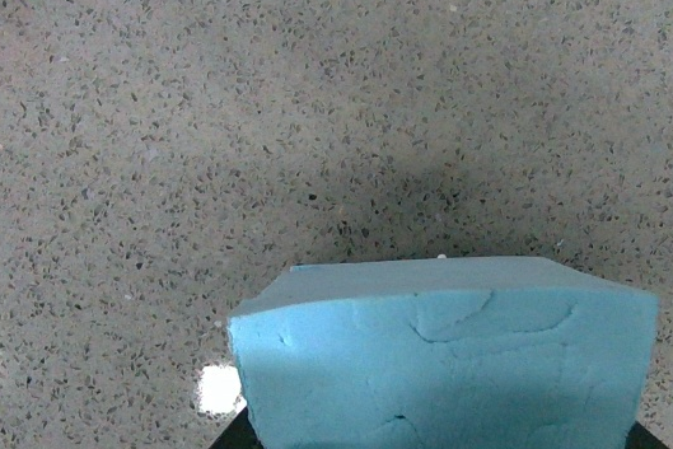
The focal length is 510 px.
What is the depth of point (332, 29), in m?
0.19
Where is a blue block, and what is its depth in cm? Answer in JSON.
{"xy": [442, 405], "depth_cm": 7.2}
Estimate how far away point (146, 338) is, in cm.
19.2
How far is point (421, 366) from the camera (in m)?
0.07
